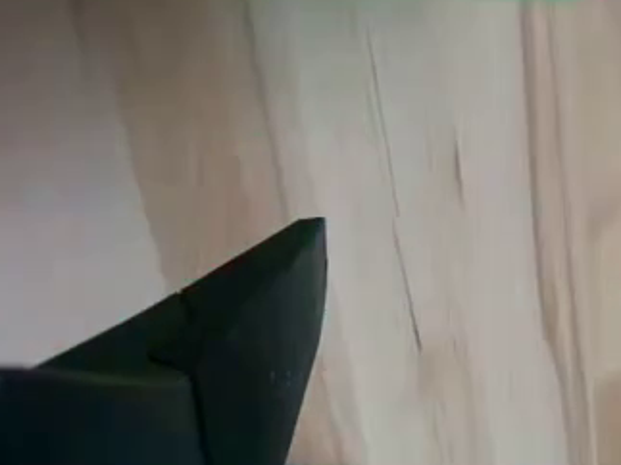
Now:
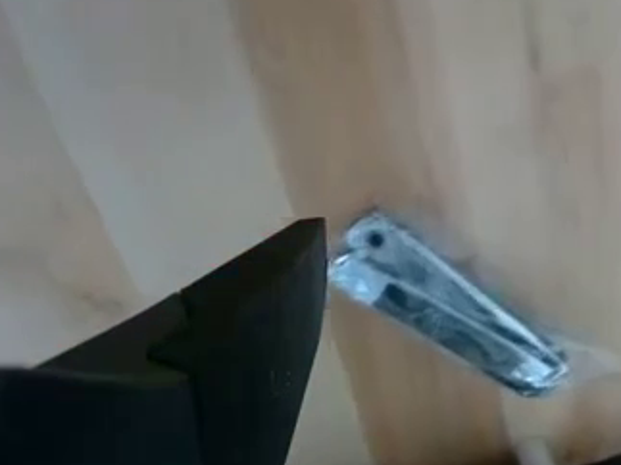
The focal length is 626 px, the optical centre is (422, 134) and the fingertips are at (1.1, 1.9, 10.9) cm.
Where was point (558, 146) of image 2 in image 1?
[437, 403]
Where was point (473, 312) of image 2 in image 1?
out of view
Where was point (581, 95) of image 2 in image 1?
[452, 360]
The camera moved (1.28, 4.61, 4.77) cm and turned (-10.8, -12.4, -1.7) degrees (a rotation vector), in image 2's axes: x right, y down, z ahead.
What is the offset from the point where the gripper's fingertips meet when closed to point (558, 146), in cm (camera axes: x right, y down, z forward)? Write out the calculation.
In image 1: (437, 403)
Lens distortion: small
Corrected for the turn = (437, 403) rotated by (10.8, 12.4, 1.7) degrees = (565, 279)
Parallax in y = 279 - 146 = 133 px
Pixels from centre = 279 - 134 = 145 px
Depth = (focal length × move down - pixels from centre × move ahead) / parallax = (626 × 4.61 - 145 × 4.77) / 133 = (2885.86 - 691.65) / 133 = 2194.21 / 133 = 16.5 cm
Right of the camera = (x - centre x) × depth / focal length = (558 - 422) × 16.5 / 626 = 3.6 cm
Down from the camera = (y - centre y) × depth / focal length = (146 - 134) × 16.5 / 626 = 0.3 cm
From the fingertips = (right, down, depth) - fingertips = (3.6, 0.3, 16.5) - (1.1, 1.9, 10.9) = (2.5, -1.6, 5.6) cm
Between the fingers? no
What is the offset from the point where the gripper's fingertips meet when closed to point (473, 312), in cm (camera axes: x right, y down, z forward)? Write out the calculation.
In image 1: out of view, so can't triangulate
Estimated depth ≈ 17.2 cm
Right of the camera = (x - centre x) × depth / focal length = (473 - 422) × 17.2 / 626 = 1.4 cm
Down from the camera = (y - centre y) × depth / focal length = (312 - 134) × 17.2 / 626 = 4.9 cm
From the fingertips = (right, down, depth) - fingertips = (1.4, 4.9, 17.2) - (1.1, 1.9, 10.9) = (0.3, 3.0, 6.3) cm
Between the fingers? no
